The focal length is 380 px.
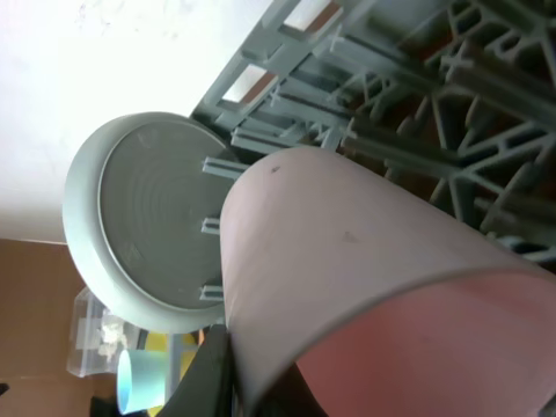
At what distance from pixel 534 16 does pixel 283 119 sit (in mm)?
188

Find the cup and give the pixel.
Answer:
(371, 278)

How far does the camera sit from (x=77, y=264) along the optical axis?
9.29 inches

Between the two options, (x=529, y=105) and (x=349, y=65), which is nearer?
(x=529, y=105)

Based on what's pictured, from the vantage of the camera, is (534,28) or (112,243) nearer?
(534,28)

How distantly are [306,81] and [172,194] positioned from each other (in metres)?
0.134

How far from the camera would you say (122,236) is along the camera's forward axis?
24.5 cm

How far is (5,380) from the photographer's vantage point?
975 mm

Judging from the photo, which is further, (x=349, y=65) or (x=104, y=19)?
(x=104, y=19)

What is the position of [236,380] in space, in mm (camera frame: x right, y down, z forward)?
(-8, 33, 72)

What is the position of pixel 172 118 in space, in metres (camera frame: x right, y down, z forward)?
(-0.088, -0.075, 0.305)

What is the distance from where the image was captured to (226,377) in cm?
6.7

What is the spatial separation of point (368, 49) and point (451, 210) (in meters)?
0.111

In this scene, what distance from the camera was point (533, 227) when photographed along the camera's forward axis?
0.126 metres

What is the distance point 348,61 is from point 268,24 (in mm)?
63

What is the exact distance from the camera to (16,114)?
0.501m

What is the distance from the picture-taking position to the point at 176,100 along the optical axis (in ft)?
1.651

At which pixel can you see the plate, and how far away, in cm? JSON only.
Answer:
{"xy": [145, 226], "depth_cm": 26.0}

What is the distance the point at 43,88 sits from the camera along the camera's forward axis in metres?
0.453
